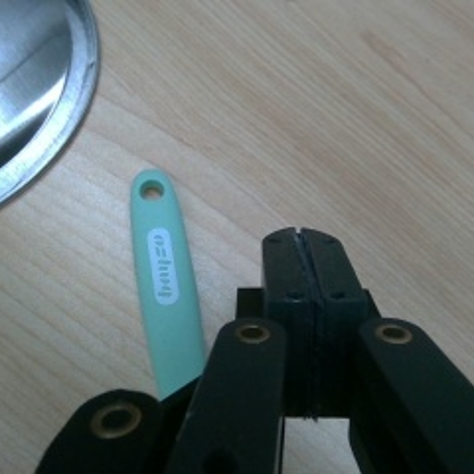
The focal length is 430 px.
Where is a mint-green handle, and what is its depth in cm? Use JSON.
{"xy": [166, 287], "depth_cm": 13.0}
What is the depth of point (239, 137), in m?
0.16
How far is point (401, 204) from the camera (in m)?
0.16
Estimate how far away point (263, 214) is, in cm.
15.2
